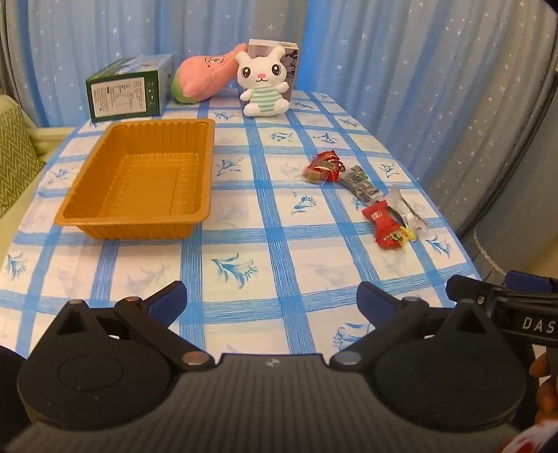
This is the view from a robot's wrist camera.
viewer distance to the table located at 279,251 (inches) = 13.9
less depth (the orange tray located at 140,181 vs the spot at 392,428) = spot at 392,428
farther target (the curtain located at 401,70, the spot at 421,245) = curtain located at 401,70
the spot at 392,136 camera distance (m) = 0.939
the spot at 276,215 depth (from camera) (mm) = 398
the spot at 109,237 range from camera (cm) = 31.3
